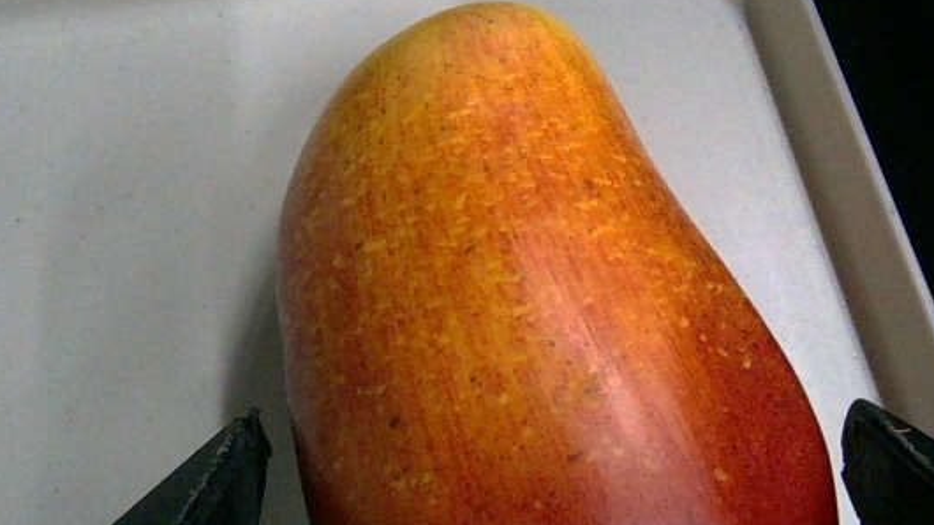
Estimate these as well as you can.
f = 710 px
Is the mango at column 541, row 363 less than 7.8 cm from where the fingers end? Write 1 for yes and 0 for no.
1
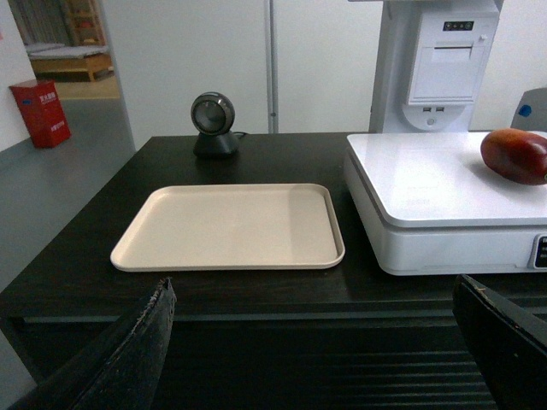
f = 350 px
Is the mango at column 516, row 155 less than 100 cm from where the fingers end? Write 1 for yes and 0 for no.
1
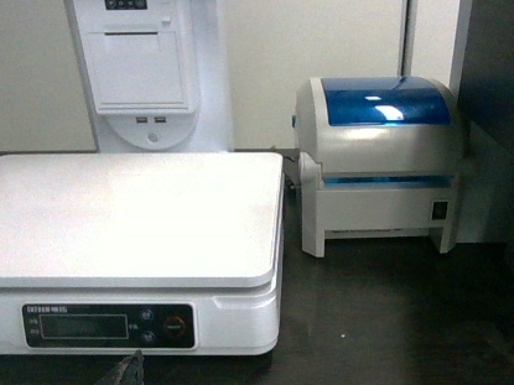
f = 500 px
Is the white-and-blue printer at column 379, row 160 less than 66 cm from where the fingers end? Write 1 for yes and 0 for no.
1
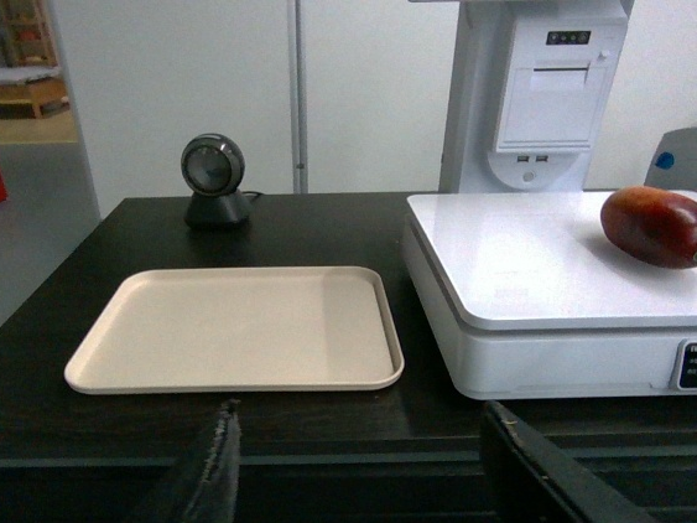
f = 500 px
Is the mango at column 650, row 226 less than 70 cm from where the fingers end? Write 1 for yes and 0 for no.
1
